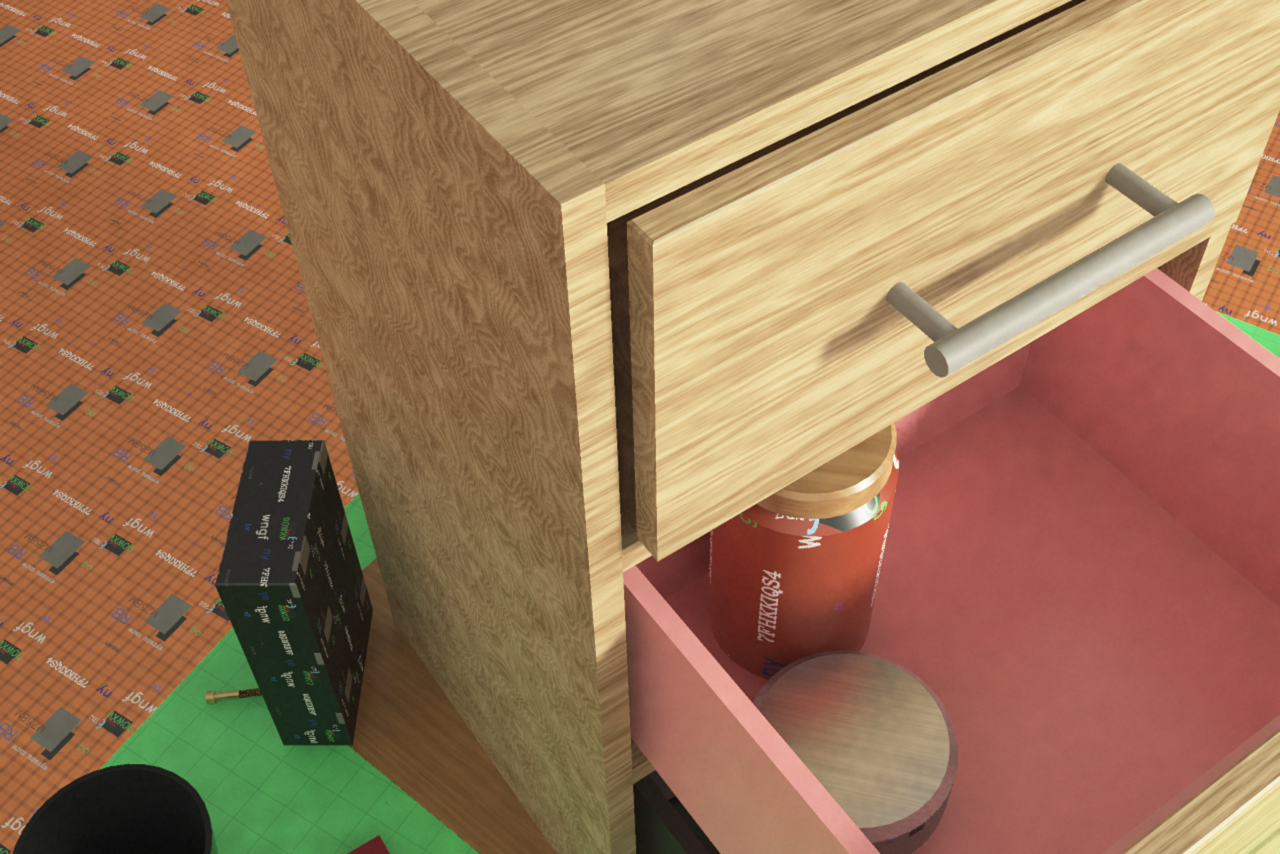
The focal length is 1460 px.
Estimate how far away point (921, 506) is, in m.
0.697
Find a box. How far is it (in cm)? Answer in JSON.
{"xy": [297, 591], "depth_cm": 69.8}
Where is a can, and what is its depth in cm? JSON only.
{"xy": [868, 741], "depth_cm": 57.9}
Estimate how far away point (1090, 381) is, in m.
0.696
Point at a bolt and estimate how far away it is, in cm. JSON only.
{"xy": [230, 695], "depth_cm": 83.5}
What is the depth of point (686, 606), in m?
0.663
